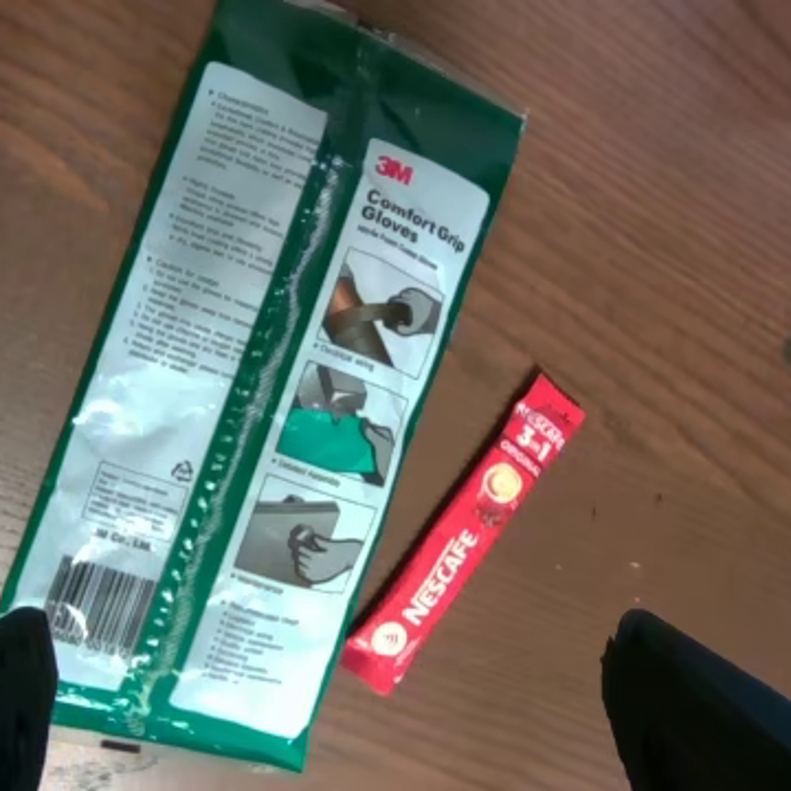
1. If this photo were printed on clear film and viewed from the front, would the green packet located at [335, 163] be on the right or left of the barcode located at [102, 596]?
right
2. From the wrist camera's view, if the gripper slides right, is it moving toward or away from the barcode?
away from
